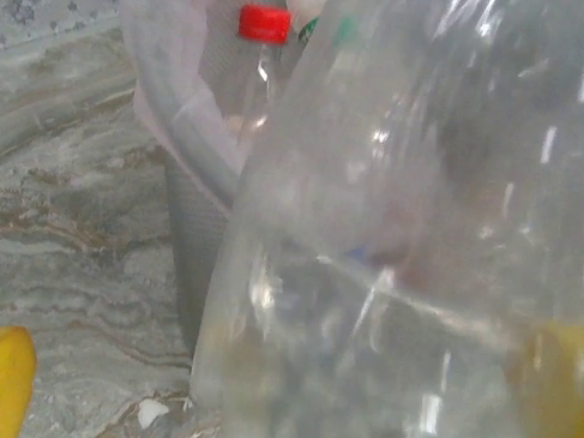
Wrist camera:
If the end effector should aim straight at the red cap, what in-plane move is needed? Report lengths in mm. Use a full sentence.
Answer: Lining the jaws up with the red cap requires a translation of 2 mm left and 34 mm up.
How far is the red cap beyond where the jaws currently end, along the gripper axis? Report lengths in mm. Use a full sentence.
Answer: Looking down the gripper's axis, the fingertips are behind the red cap by 209 mm.
